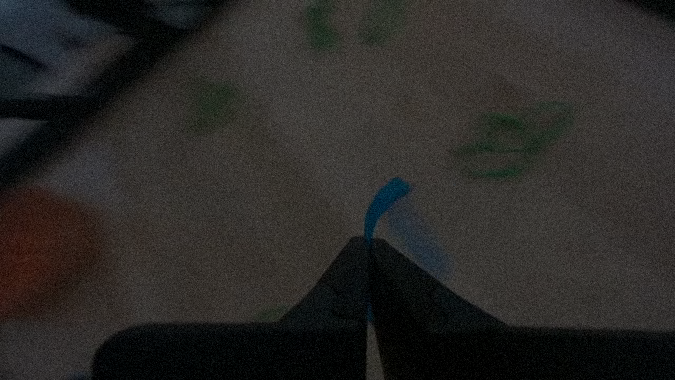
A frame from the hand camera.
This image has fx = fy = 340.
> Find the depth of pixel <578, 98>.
26.7 centimetres.
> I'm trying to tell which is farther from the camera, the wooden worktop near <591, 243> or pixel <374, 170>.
Pixel <374, 170>.
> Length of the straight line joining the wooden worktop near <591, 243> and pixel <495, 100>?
13.3 centimetres.
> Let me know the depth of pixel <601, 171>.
24.3 centimetres.
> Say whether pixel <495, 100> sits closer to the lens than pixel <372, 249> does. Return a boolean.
False
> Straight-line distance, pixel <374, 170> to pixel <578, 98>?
17.0 centimetres.
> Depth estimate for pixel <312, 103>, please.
35.7 centimetres.
